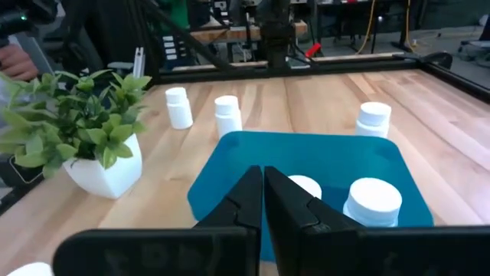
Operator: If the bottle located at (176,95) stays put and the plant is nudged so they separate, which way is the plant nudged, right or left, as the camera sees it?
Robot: left
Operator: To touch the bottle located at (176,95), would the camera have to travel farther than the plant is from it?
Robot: yes
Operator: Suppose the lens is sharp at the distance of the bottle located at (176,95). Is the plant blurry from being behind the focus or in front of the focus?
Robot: in front of the focus
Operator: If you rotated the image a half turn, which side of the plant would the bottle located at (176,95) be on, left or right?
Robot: left
